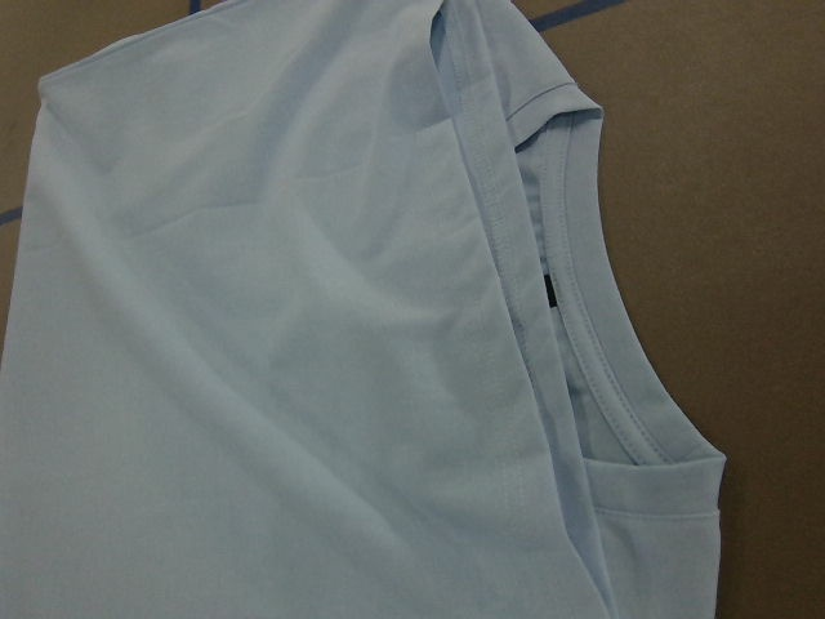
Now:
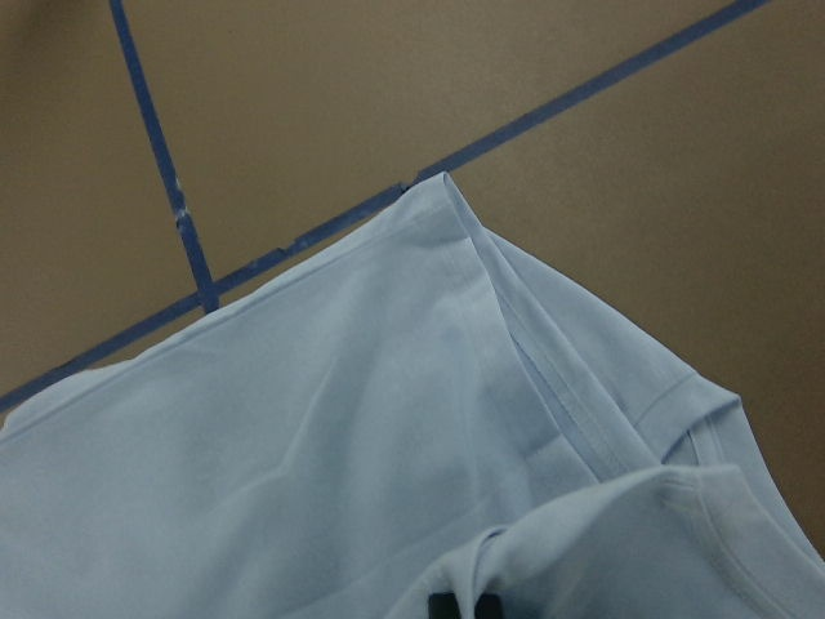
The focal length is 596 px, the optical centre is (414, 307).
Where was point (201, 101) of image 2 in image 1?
out of view
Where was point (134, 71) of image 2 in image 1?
out of view
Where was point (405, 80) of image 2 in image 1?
out of view
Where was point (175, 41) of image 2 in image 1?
out of view
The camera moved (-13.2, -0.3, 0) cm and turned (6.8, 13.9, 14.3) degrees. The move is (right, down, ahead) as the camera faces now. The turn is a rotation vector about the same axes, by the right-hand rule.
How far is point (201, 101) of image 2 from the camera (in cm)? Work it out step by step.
Same point in image 1: out of view, so can't triangulate
Depth ≈ 39.5 cm
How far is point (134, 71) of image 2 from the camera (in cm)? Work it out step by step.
Same point in image 1: out of view, so can't triangulate
Depth ≈ 42.2 cm
